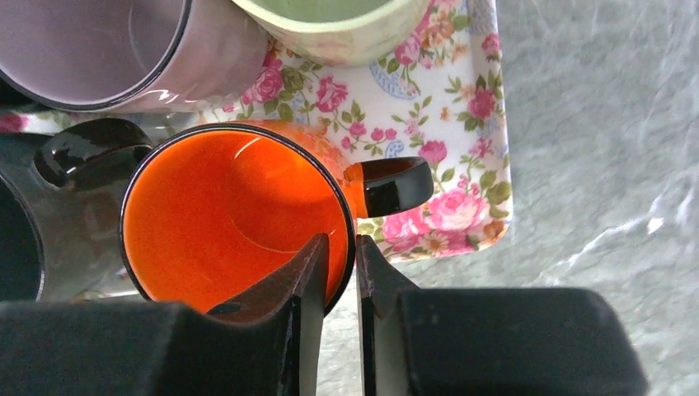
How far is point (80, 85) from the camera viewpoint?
0.14 metres

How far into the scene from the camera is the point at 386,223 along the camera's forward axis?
215mm

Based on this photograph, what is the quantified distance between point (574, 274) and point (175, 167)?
22.4cm

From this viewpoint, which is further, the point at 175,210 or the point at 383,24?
the point at 175,210

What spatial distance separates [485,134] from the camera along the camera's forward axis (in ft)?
0.65

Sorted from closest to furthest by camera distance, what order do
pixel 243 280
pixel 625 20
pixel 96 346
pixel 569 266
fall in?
1. pixel 96 346
2. pixel 243 280
3. pixel 625 20
4. pixel 569 266

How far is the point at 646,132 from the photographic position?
0.20 metres

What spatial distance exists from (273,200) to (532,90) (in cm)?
15.4

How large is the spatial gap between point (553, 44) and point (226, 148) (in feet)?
0.59

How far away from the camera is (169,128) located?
0.704 ft

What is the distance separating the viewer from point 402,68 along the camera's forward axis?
0.646ft

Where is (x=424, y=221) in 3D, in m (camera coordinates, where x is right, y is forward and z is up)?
(0.041, 0.213, -0.015)

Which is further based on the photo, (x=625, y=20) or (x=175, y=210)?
(x=625, y=20)

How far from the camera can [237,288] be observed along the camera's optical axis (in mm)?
162

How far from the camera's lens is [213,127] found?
12.6 cm

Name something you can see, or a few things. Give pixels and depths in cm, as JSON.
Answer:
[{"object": "floral mat", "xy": [445, 124], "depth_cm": 20.1}]

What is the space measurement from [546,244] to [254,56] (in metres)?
0.20

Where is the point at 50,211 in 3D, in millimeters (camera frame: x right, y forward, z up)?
(-124, 143, -6)
